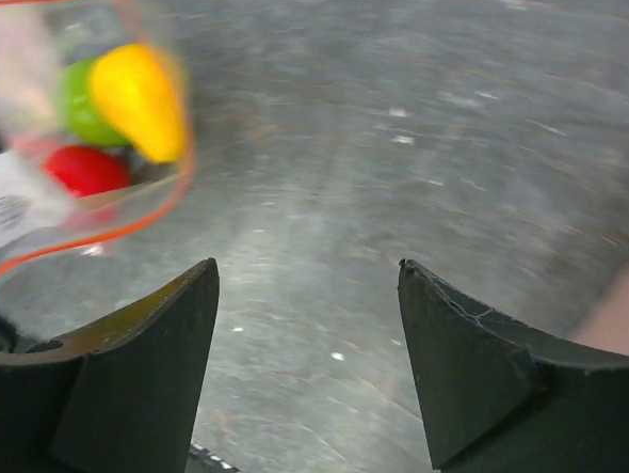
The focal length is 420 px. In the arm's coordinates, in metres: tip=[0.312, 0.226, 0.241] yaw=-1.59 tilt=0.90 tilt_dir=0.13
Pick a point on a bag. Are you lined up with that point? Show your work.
Bag: pixel (83, 147)
Going straight down, the gripper lands at: (357, 236)
Gap right in the picture ~ -0.220 m
Gap up in the picture ~ 0.075 m
Picture right, in the arm's axes = (cos(yaw), sin(yaw)) = (cos(-1.59), sin(-1.59)) = (-0.019, -1.000)
Picture up, in the arm's axes = (-sin(yaw), cos(yaw)) = (1.000, -0.019)
Move = gap right * picture right + gap up * picture up = -0.220 * (-0.019, -1.000) + 0.075 * (1.000, -0.019) = (0.079, 0.219) m
Goal = tip + move = (0.312, 0.226) + (0.079, 0.219) = (0.391, 0.445) m
Distance to move = sqrt(0.079**2 + 0.219**2) = 0.233 m
Lined up (within 0.02 m)? 0.233 >= 0.02, so no
